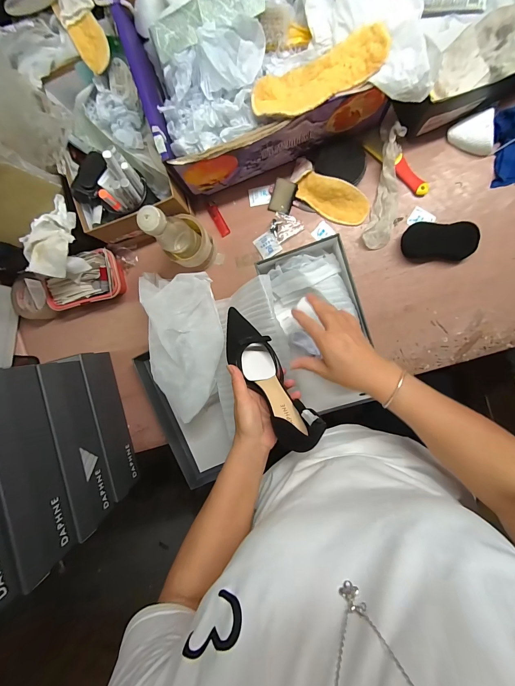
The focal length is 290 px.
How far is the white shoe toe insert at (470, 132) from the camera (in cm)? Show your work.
Opposite edges: (486, 109), (485, 157)
True size across the line of sight ~ 8.6 cm
Apparent size = sqrt((486 - 485)**2 + (157 - 109)**2) = 48 px
Depth = focal length * true size / apparent size = 290 * 8.6 / 48 = 52.0 cm
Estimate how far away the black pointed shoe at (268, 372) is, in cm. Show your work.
Opposite edges: (227, 312), (314, 447)
True size across the line of sight ~ 24.3 cm
Apparent size = sqrt((314 - 227)**2 + (447 - 312)**2) = 161 px
Depth = focal length * true size / apparent size = 290 * 24.3 / 161 = 43.8 cm
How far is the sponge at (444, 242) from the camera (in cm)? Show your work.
Opposite edges: (400, 241), (479, 240)
True size across the line of sight ~ 14.8 cm
Apparent size = sqrt((479 - 400)**2 + (241 - 240)**2) = 79 px
Depth = focal length * true size / apparent size = 290 * 14.8 / 79 = 54.3 cm
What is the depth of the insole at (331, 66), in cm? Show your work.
Opposite edges: (253, 111), (391, 41)
True size across the line of sight ~ 22.9 cm
Apparent size = sqrt((391 - 253)**2 + (111 - 41)**2) = 155 px
Depth = focal length * true size / apparent size = 290 * 22.9 / 155 = 42.8 cm
